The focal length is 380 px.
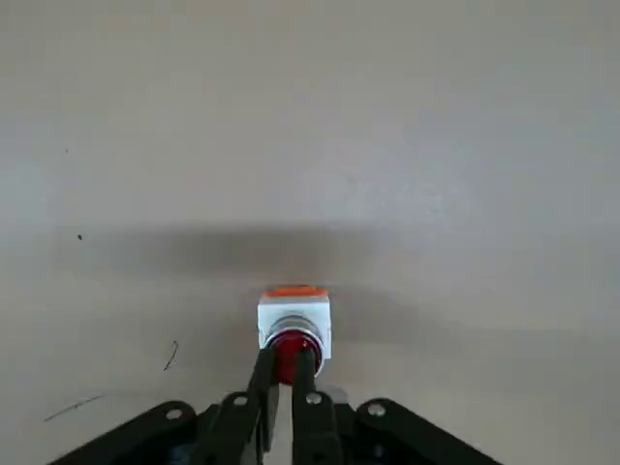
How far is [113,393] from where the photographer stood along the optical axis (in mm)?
247

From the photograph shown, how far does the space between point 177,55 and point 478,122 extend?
19.5 centimetres

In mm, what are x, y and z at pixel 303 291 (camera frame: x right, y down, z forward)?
(-4, 33, 215)

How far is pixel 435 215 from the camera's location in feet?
0.770

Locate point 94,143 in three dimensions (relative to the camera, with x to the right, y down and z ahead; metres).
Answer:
(-0.142, -0.059, 0.244)

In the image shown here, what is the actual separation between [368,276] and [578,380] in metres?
0.146

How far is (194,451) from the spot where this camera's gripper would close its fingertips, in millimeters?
77

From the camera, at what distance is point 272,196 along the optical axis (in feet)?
0.785

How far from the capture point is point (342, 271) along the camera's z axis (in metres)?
0.238

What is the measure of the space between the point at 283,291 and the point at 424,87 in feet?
0.501

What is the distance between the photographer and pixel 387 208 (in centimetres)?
23.6

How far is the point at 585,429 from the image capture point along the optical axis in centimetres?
23.3

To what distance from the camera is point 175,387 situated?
0.245m

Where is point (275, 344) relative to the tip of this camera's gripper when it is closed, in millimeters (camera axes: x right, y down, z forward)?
(-8, -5, 14)

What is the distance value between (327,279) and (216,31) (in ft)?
0.570

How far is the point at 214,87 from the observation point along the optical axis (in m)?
0.239

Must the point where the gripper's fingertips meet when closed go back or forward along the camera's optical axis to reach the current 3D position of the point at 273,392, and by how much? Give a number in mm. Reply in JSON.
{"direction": "back", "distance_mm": 22}

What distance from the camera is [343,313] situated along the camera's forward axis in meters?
0.239

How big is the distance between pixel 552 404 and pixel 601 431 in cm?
3.3

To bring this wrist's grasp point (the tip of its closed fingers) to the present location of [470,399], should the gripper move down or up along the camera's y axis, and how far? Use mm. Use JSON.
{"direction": "down", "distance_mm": 50}

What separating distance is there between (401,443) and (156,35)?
264 millimetres

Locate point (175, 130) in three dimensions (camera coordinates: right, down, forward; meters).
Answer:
(-0.087, -0.067, 0.241)
